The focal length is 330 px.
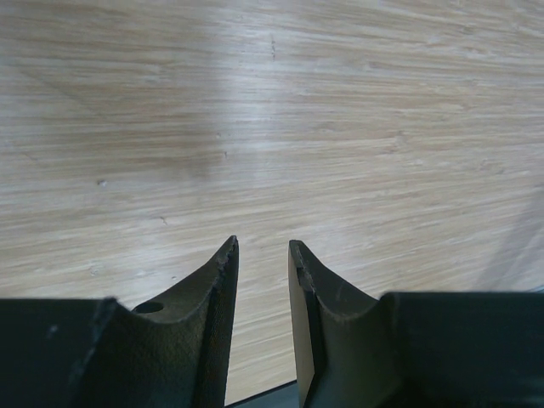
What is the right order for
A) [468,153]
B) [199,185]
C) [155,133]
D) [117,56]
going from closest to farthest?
[117,56]
[155,133]
[199,185]
[468,153]

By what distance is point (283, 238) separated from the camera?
0.221 m

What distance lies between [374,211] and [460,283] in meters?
0.230

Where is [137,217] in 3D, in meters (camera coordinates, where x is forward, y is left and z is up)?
(0.167, 0.068, -0.006)

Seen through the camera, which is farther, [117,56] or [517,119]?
[517,119]

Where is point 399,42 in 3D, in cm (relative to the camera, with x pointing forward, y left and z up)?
(17.2, -6.6, 8.5)

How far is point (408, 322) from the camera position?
0.034 metres

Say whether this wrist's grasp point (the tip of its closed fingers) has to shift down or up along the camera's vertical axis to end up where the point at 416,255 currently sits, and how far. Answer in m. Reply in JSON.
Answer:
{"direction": "down", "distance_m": 0.028}

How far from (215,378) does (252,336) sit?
0.202m

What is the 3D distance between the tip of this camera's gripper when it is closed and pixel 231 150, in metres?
0.053

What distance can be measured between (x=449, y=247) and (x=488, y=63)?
7.24 inches

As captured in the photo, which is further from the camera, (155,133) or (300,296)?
(155,133)

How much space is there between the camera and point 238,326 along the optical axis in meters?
0.258

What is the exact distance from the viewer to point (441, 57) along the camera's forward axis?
0.189 meters

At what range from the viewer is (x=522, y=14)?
19.6 centimetres

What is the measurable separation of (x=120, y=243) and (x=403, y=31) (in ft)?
0.597

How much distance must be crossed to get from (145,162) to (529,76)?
260 mm

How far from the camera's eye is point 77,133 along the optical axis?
13.4 cm

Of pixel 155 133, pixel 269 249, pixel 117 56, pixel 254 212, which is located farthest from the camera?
pixel 269 249

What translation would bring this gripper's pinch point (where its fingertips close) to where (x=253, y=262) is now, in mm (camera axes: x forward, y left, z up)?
(73, 9, -19)

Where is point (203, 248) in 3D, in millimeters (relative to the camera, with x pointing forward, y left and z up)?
(198, 41, -25)

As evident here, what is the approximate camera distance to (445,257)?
13.38 inches

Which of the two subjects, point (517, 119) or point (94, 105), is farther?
point (517, 119)

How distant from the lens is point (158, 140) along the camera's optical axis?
150 mm

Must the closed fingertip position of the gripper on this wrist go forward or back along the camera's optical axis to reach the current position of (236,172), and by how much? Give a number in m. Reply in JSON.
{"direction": "forward", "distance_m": 0.028}

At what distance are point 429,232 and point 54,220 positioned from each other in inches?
11.08

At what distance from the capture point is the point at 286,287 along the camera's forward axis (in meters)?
0.254
